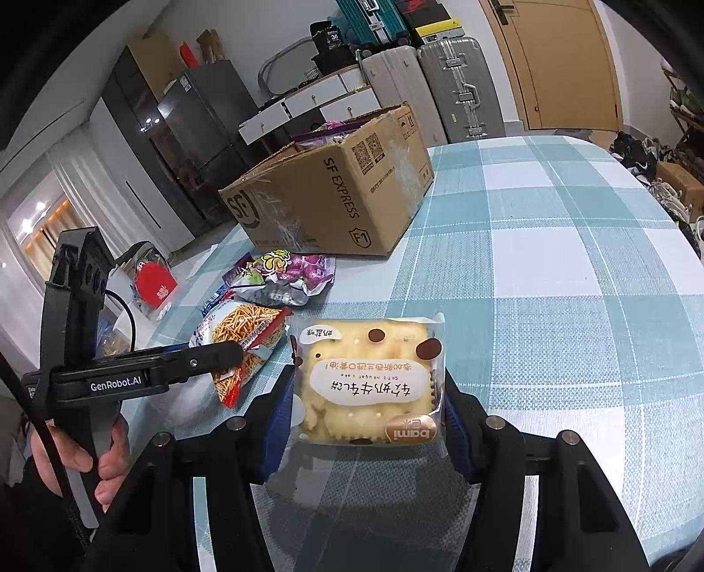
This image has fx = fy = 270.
Depth check: is the round table at (549, 273) in front of the yellow nougat cake pack at (369, 378) from the camera's point of view? Write 1 for yes and 0 for no.

0

Depth check: is the spot at (536, 339) in front of the spot at (409, 233) from the camera's point of view? Write 1 for yes and 0 for no.

1

Depth check: is the spot at (193, 231) in front of the spot at (264, 499) from the camera's point of view? Write 1 for yes and 0 for no.

0

Depth check: is the spot at (561, 359) in front of the spot at (530, 166) from the camera's point of view? Write 1 for yes and 0 for no.

1

